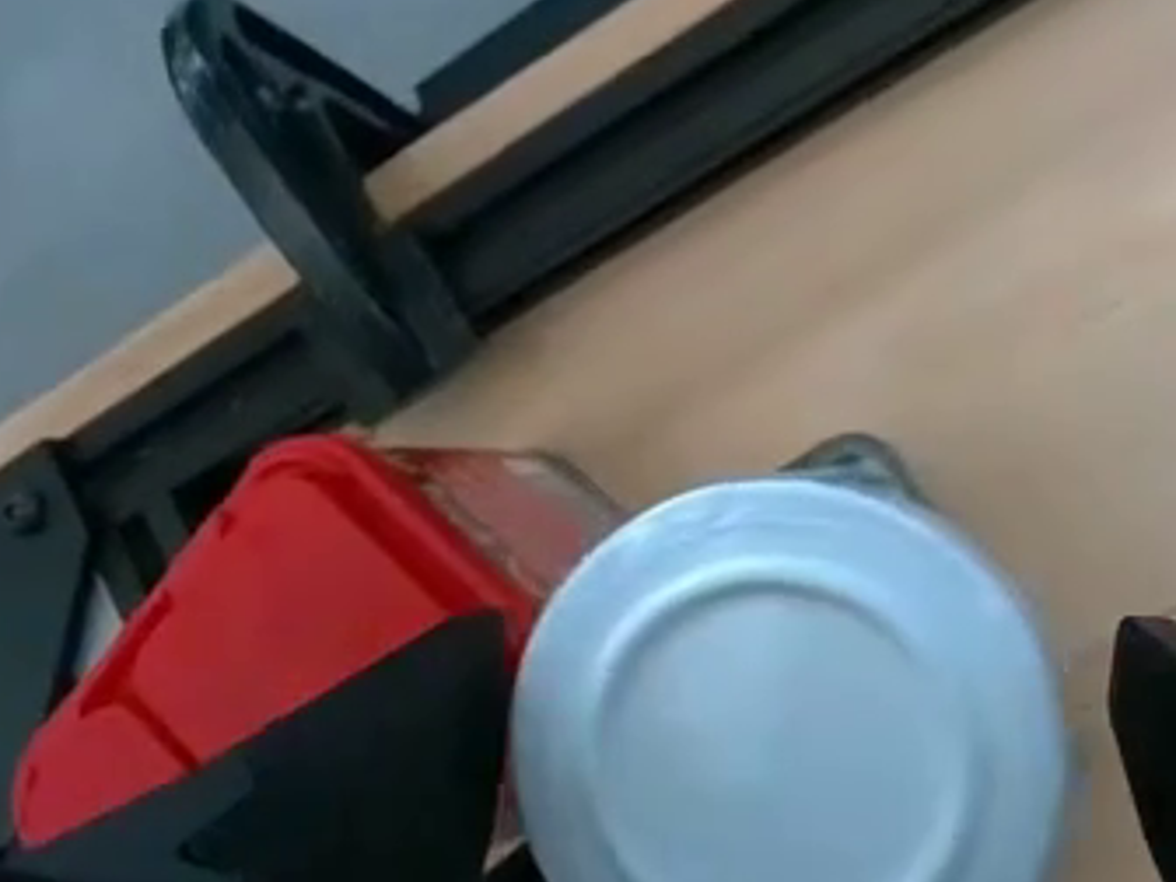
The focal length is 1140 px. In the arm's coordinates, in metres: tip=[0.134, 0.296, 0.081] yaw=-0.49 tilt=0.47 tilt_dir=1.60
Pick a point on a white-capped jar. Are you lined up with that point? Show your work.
White-capped jar: at (785, 750)
Where the gripper would land: (787, 671)
Error right in the image ≈ 0.003 m
Error up in the image ≈ -0.004 m
Image right, in the arm's axes = (cos(yaw), sin(yaw)) = (cos(-0.49), sin(-0.49)) = (0.882, -0.471)
Image up, in the arm's axes = (-sin(yaw), cos(yaw)) = (0.471, 0.882)
Move = error right × image right + error up × image up = 0.003 × (0.882, -0.471) + (-0.004) × (0.471, 0.882) = (0.001, -0.005) m
Goal = tip + move = (0.134, 0.296) + (0.001, -0.005) = (0.135, 0.291) m
Distance to move = √(0.001² + (-0.005)²) = 0.005 m
Lined up (within 0.02 m)? 0.005 < 0.02, so yes
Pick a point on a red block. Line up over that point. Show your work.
Red block: at (253, 656)
Where the gripper would land: (787, 671)
Error right in the image ≈ -0.060 m
Error up in the image ≈ 0.000 m
Image right, in the arm's axes = (cos(yaw), sin(yaw)) = (cos(-0.49), sin(-0.49)) = (0.882, -0.471)
Image up, in the arm's axes = (-sin(yaw), cos(yaw)) = (0.471, 0.882)
Move = error right × image right + error up × image up = -0.060 × (0.882, -0.471) + 0.000 × (0.471, 0.882) = (-0.053, 0.028) m
Goal = tip + move = (0.134, 0.296) + (-0.053, 0.028) = (0.081, 0.324) m
Distance to move = √((-0.053)² + 0.028²) = 0.060 m
Lined up already (within 0.02 m)? 0.060 ≥ 0.02, so no
